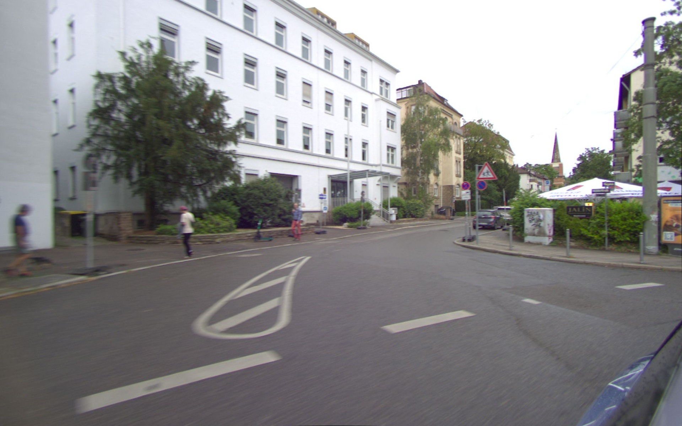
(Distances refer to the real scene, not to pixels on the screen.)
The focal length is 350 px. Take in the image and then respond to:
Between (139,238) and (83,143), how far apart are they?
4.94 m

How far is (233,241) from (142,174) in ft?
19.2

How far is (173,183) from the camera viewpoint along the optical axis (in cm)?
1776

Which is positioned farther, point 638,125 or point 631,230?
point 638,125

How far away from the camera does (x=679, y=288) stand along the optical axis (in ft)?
23.7

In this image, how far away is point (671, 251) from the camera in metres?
13.6

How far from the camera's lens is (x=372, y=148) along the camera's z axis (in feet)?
131

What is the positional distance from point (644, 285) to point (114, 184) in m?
22.2

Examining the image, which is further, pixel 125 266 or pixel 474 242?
pixel 474 242

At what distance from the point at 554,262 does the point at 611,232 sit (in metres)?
6.23

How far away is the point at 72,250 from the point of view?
13431 mm

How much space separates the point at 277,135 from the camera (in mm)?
28538

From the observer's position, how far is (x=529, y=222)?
55.1 feet

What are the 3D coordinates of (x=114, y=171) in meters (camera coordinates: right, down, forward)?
(-10.54, -1.69, 16.77)

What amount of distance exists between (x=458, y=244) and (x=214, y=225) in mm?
11333

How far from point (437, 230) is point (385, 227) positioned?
17.4ft

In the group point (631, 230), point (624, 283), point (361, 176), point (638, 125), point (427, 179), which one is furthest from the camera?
point (427, 179)

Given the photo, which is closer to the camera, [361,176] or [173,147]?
[173,147]

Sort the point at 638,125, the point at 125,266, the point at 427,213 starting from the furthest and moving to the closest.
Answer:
the point at 427,213 > the point at 638,125 > the point at 125,266

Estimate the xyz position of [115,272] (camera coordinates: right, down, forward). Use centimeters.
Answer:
(-551, 152, 880)

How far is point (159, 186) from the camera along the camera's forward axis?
710 inches

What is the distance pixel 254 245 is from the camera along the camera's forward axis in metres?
15.5

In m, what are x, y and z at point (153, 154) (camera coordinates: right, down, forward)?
(-8.79, -2.50, 16.91)
